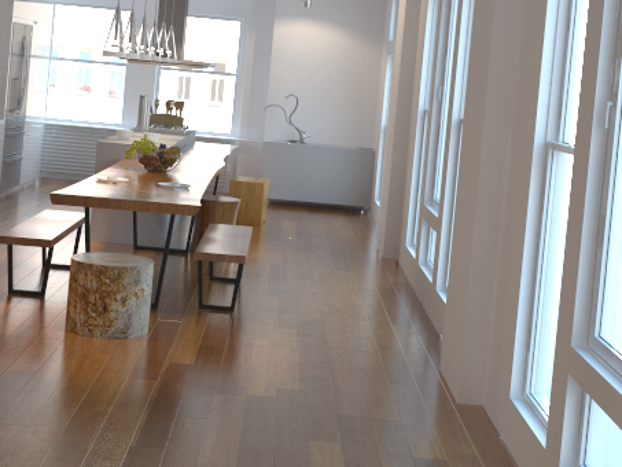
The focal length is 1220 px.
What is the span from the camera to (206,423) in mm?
5366

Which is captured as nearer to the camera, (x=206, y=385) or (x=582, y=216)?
(x=582, y=216)

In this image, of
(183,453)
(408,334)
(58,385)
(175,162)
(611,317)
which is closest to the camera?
(611,317)

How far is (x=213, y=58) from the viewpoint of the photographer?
15.0m

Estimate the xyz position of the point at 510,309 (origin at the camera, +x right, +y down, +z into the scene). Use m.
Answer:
(0.90, 0.34, 5.54)

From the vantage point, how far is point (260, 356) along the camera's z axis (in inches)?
263

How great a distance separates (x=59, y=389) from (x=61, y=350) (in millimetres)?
738

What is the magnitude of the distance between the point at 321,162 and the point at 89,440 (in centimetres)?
929

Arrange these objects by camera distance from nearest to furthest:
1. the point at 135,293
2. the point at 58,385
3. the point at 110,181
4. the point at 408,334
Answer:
the point at 58,385 → the point at 135,293 → the point at 408,334 → the point at 110,181

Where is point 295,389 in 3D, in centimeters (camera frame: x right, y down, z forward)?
(-7, 76, 606)

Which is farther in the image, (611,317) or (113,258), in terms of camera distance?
(113,258)

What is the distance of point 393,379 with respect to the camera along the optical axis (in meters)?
6.41

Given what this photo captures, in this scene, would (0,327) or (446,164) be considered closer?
(0,327)

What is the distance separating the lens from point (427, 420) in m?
5.70

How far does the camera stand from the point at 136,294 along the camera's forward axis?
22.4 feet

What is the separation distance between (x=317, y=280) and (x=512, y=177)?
146 inches

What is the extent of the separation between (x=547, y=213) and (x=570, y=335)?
3.19 ft

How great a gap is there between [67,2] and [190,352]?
360 inches

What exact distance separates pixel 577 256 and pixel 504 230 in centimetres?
143

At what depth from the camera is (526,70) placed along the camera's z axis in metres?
5.54

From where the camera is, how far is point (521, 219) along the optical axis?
543 cm

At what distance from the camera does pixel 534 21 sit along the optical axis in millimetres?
5432

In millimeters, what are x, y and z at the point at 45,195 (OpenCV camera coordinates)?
(-2823, -412, 13123)
